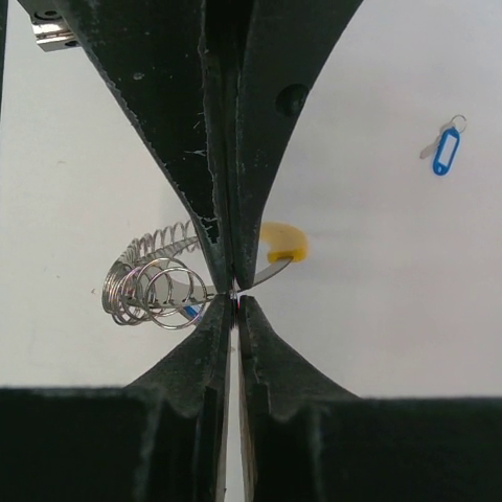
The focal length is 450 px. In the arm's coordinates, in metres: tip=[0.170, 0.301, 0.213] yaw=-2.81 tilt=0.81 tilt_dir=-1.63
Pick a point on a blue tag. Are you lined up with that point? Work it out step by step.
Blue tag: at (449, 141)
Going straight down, the gripper lands at: (130, 234)
Gap right in the image ≈ 0.319 m
Gap up in the image ≈ 0.078 m
Image right, in the arm's axes = (cos(yaw), sin(yaw)) = (cos(-2.81), sin(-2.81)) = (-0.946, -0.326)
Image up, in the arm's axes = (-sin(yaw), cos(yaw)) = (0.326, -0.946)
Move = gap right × image right + gap up × image up = 0.319 × (-0.946, -0.326) + 0.078 × (0.326, -0.946) = (-0.276, -0.178) m
Target = tip + move = (0.170, 0.301) + (-0.276, -0.178) = (-0.106, 0.123) m
Distance to move = √((-0.276)² + (-0.178)²) = 0.328 m
Lined up (within 0.02 m)? 0.328 ≥ 0.02, so no
